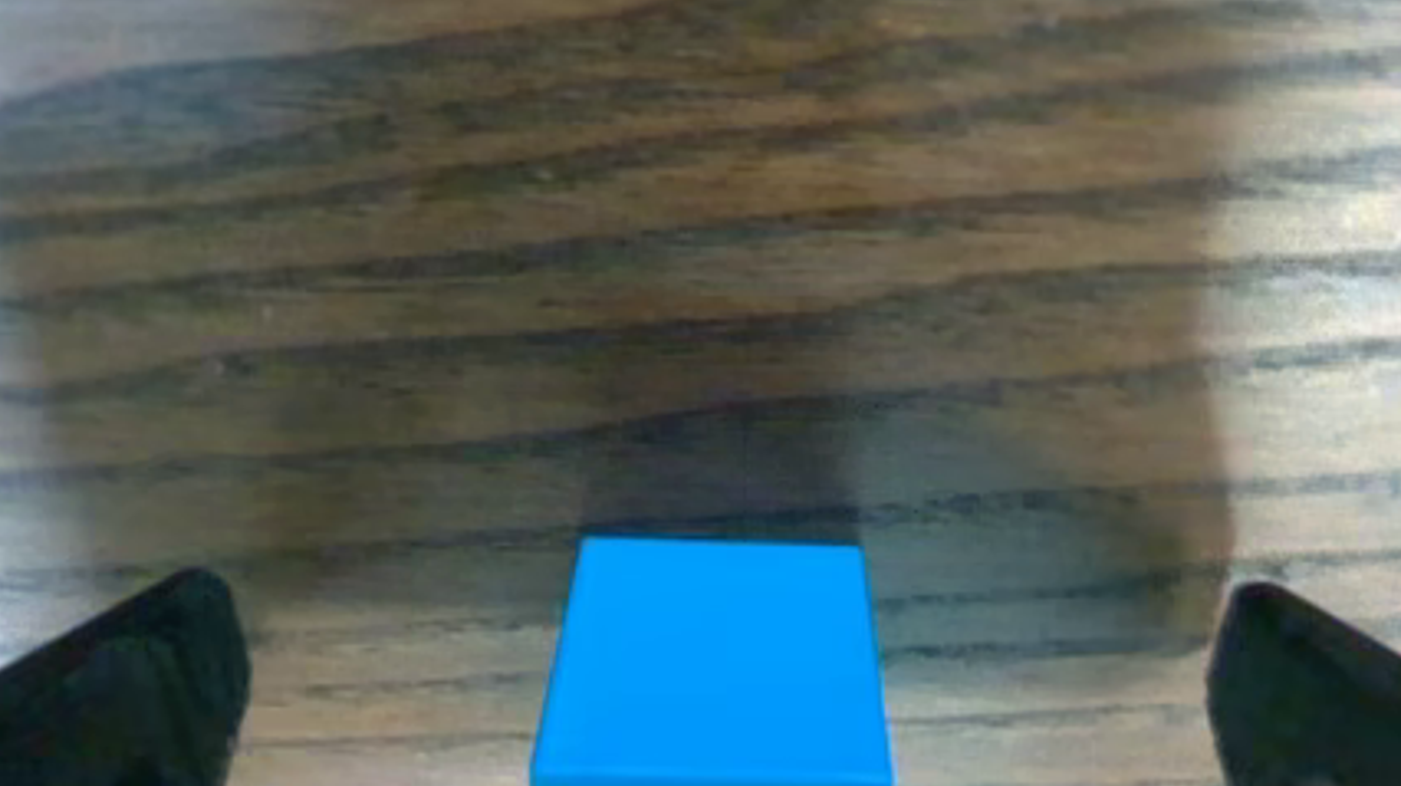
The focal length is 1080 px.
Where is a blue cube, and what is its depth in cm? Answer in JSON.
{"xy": [712, 712], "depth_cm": 8.0}
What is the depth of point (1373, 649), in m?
0.077
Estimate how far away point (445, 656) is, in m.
0.105
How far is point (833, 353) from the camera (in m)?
0.090
